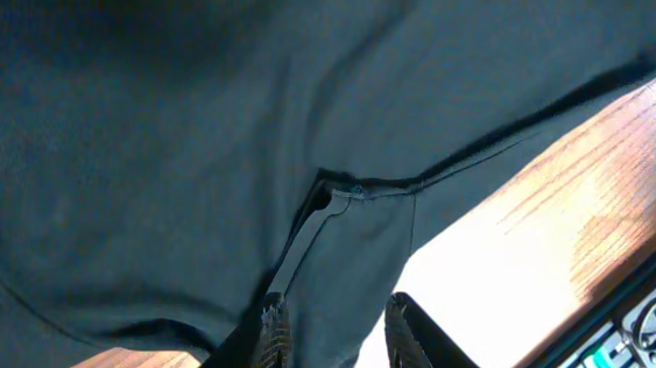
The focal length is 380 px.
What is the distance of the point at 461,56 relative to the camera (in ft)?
0.90

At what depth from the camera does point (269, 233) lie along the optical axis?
266mm

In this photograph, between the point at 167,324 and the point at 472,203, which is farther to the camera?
the point at 472,203

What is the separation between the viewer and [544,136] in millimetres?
297

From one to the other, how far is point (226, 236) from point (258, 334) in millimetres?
199

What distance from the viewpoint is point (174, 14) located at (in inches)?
9.20

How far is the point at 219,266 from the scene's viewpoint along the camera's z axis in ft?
0.86

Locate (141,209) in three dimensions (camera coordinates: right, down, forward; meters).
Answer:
(-0.120, 0.016, 0.247)

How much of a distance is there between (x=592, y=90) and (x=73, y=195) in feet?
1.27

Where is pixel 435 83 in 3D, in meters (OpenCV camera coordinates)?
(0.078, -0.074, 0.273)

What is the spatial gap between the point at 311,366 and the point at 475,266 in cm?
14.9

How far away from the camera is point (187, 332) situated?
0.856 feet

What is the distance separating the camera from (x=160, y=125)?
9.52 inches

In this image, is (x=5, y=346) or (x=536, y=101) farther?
(x=536, y=101)

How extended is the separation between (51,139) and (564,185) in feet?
1.23

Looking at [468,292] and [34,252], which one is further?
[468,292]

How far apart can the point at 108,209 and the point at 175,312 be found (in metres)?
0.08

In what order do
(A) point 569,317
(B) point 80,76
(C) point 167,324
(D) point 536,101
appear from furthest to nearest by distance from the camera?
(A) point 569,317 > (D) point 536,101 > (C) point 167,324 > (B) point 80,76

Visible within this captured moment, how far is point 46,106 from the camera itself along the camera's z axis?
0.23 metres

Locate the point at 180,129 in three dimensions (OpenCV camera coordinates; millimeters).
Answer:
(-95, -35, 245)

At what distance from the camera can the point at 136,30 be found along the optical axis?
231 mm

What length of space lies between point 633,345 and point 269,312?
36.9 centimetres

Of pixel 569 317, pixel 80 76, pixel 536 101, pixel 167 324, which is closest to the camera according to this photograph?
pixel 80 76
